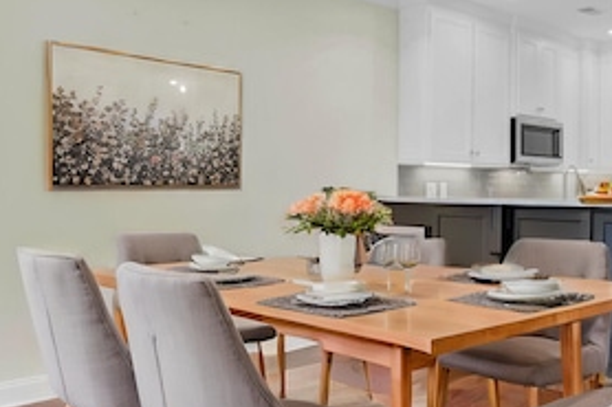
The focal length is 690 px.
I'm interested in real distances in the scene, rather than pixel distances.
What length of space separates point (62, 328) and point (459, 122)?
3.85 meters

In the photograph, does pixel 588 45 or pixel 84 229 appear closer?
pixel 84 229

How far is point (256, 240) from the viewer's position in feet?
15.0

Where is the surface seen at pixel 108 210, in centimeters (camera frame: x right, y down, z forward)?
(-101, 4, 404)

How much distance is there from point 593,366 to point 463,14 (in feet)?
12.2

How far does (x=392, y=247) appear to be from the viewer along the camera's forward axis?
215 cm

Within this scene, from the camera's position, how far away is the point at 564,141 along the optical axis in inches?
250

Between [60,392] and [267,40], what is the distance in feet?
9.41

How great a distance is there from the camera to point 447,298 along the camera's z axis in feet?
6.89

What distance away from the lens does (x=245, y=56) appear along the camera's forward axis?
178 inches

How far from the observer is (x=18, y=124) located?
149 inches

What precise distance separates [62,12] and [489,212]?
8.50ft

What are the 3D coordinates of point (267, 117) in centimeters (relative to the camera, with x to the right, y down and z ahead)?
(-22, -55, 463)

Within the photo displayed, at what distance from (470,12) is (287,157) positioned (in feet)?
6.58

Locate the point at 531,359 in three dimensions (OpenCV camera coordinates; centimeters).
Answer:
(79, 55, 233)

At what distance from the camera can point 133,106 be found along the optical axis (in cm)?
408

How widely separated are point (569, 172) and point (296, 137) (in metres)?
3.33

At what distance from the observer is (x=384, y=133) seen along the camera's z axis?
5284 mm

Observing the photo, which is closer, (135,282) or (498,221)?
(135,282)

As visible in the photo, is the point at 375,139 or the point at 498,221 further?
the point at 375,139

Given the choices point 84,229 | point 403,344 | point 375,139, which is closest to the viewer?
point 403,344

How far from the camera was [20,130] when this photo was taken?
379 cm

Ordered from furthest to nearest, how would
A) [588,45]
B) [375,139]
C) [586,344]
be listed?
[588,45] → [375,139] → [586,344]
